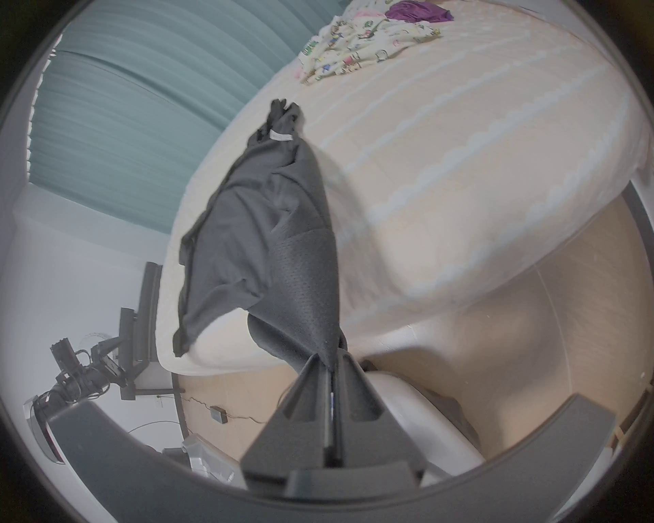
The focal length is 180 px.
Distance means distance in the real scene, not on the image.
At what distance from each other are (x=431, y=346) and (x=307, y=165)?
0.516 metres

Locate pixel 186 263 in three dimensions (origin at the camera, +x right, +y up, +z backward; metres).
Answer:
(-0.398, -0.004, -0.420)

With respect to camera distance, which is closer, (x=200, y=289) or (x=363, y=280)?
(x=363, y=280)

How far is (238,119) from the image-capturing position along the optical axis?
0.766 metres

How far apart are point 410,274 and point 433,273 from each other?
1.7cm

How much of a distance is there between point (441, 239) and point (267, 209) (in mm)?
207

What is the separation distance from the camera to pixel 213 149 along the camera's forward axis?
0.926 m

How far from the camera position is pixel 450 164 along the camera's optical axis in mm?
115

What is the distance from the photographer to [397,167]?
144 millimetres

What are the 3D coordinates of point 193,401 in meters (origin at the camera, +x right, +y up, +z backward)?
(-1.324, -1.395, -1.207)

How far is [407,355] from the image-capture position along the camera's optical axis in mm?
443

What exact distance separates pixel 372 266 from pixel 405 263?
0.025 m

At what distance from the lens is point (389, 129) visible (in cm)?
16.0

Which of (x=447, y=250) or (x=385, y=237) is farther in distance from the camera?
(x=385, y=237)

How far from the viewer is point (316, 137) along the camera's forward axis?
23.5cm

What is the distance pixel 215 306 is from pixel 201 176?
0.930 metres

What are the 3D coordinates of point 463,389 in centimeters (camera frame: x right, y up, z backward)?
(36.1, -33.7, -32.8)

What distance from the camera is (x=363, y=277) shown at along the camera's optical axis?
0.459ft

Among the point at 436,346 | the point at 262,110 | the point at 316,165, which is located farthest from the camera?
the point at 262,110

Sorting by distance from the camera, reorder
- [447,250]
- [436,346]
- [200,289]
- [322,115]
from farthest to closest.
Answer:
[436,346] > [200,289] > [322,115] > [447,250]

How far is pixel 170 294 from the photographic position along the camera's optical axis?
55.4 cm

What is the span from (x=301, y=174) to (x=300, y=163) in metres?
0.025

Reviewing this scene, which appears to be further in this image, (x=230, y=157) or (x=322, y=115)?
(x=230, y=157)
